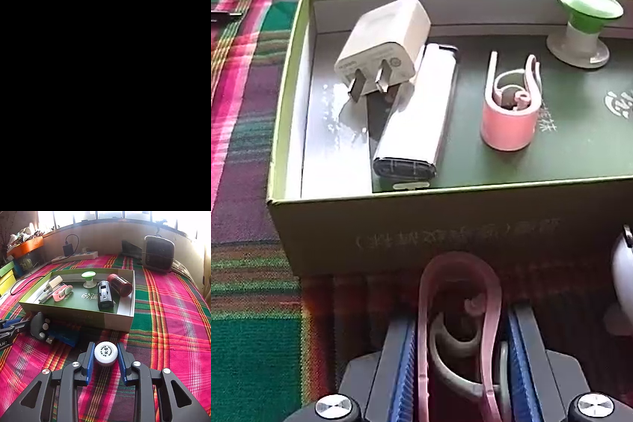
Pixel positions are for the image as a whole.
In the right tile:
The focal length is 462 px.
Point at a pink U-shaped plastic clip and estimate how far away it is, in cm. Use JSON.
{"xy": [459, 327], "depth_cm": 12.8}
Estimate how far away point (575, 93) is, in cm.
20.7
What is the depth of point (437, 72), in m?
0.192
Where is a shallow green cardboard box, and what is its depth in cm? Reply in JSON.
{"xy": [534, 218], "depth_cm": 13.2}
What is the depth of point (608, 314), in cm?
13.7
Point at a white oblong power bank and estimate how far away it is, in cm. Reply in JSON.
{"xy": [418, 117], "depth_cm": 17.1}
